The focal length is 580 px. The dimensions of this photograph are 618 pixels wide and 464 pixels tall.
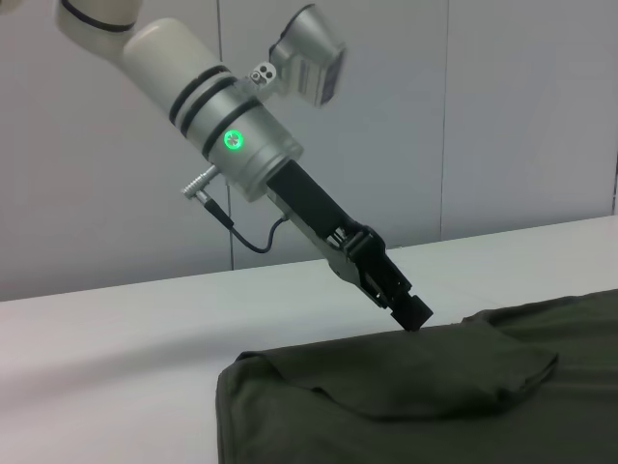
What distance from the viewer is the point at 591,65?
1.089 m

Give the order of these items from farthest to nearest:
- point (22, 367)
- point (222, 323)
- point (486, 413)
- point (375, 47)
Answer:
1. point (375, 47)
2. point (222, 323)
3. point (22, 367)
4. point (486, 413)

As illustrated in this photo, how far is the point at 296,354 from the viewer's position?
51.5 centimetres

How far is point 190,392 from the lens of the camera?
0.479m

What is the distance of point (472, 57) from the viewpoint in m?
1.003

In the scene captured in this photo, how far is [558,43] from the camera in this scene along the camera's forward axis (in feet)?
3.473

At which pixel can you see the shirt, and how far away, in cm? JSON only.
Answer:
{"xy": [435, 405], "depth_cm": 43.3}

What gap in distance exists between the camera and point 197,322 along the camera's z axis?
25.07 inches

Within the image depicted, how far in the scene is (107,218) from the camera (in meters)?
0.819

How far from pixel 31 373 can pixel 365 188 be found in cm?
59.6

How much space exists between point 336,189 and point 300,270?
6.97 inches

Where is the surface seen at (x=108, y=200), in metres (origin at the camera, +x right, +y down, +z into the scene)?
(-0.286, -0.045, 0.815)

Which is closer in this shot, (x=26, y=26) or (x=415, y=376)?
(x=415, y=376)

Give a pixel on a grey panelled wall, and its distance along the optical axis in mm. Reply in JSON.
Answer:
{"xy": [483, 116], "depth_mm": 1035}

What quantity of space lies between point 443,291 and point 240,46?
0.450 m

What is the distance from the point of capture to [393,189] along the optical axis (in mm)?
995

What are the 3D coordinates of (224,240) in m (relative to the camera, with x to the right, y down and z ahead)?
(-0.138, 0.011, 0.892)

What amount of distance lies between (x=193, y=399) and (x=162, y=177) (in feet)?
1.460

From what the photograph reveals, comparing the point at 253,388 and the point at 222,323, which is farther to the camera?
the point at 222,323
